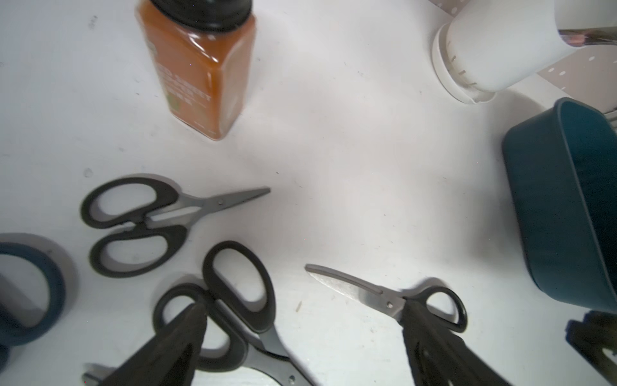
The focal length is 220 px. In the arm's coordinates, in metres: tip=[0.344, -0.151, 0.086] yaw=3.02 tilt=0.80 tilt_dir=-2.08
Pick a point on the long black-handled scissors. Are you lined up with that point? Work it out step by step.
Long black-handled scissors: pixel (237, 249)
Where the gripper would land if lowered vertically: (271, 287)
Gap right in the image ~ -0.025 m
Gap up in the image ~ 0.025 m
Image right, in the arm's axes = (cos(yaw), sin(yaw)) = (cos(3.02), sin(3.02)) = (-0.993, 0.121)
Image up, in the arm's axes = (-sin(yaw), cos(yaw)) = (-0.121, -0.993)
Move = gap right * image right + gap up * image up = -0.025 * (-0.993, 0.121) + 0.025 * (-0.121, -0.993) = (0.022, -0.028) m
Target = tip + move = (0.344, -0.151) + (0.022, -0.028) = (0.366, -0.179) m
Distance to move = sqrt(0.022**2 + (-0.028)**2) = 0.036 m
Lined up (within 0.02 m)? 0.036 >= 0.02, so no
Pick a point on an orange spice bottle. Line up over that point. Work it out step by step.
Orange spice bottle: pixel (201, 73)
Where the gripper would land if lowered vertically: (271, 287)
Gap right in the image ~ -0.053 m
Gap up in the image ~ 0.105 m
Image right, in the arm's axes = (cos(yaw), sin(yaw)) = (cos(3.02), sin(3.02)) = (-0.993, 0.121)
Image up, in the arm's axes = (-sin(yaw), cos(yaw)) = (-0.121, -0.993)
Move = gap right * image right + gap up * image up = -0.053 * (-0.993, 0.121) + 0.105 * (-0.121, -0.993) = (0.040, -0.111) m
Target = tip + move = (0.344, -0.151) + (0.040, -0.111) = (0.384, -0.262) m
Distance to move = sqrt(0.040**2 + (-0.111)**2) = 0.118 m
Lined up before moving (within 0.02 m)? 0.118 >= 0.02, so no
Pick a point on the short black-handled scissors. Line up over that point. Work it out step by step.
Short black-handled scissors: pixel (354, 288)
Where the gripper would land if lowered vertically: (271, 287)
Gap right in the image ~ 0.075 m
Gap up in the image ~ -0.006 m
Image right, in the arm's axes = (cos(yaw), sin(yaw)) = (cos(3.02), sin(3.02)) = (-0.993, 0.121)
Image up, in the arm's axes = (-sin(yaw), cos(yaw)) = (-0.121, -0.993)
Move = gap right * image right + gap up * image up = 0.075 * (-0.993, 0.121) + (-0.006) * (-0.121, -0.993) = (-0.074, 0.015) m
Target = tip + move = (0.344, -0.151) + (-0.074, 0.015) = (0.270, -0.136) m
Distance to move = sqrt((-0.074)**2 + 0.015**2) = 0.076 m
Lined up before moving (within 0.02 m)? 0.076 >= 0.02, so no
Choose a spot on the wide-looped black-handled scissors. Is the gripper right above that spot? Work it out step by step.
Wide-looped black-handled scissors: pixel (214, 202)
Where the gripper would land if lowered vertically: (271, 287)
Gap right in the image ~ -0.044 m
Gap up in the image ~ 0.057 m
Image right, in the arm's axes = (cos(yaw), sin(yaw)) = (cos(3.02), sin(3.02)) = (-0.993, 0.121)
Image up, in the arm's axes = (-sin(yaw), cos(yaw)) = (-0.121, -0.993)
Move = gap right * image right + gap up * image up = -0.044 * (-0.993, 0.121) + 0.057 * (-0.121, -0.993) = (0.037, -0.062) m
Target = tip + move = (0.344, -0.151) + (0.037, -0.062) = (0.381, -0.213) m
Distance to move = sqrt(0.037**2 + (-0.062)**2) = 0.072 m
Lined up (within 0.02 m)? 0.072 >= 0.02, so no
